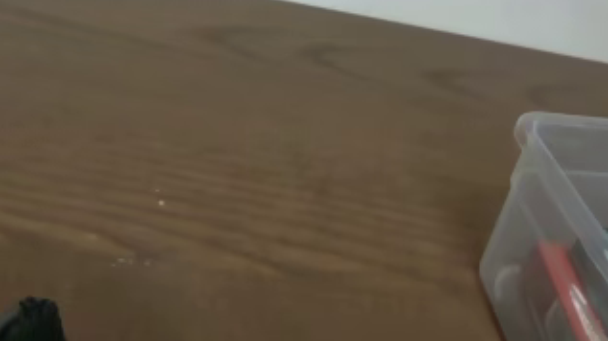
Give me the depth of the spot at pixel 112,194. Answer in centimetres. Approximately 35.2cm
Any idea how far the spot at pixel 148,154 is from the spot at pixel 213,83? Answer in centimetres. Approximately 9.7cm
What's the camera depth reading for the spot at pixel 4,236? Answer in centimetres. Approximately 31.7cm
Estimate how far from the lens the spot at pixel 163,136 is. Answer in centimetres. Approximately 40.1cm
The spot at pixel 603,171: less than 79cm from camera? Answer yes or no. Yes
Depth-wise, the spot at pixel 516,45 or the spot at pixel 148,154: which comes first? The spot at pixel 148,154
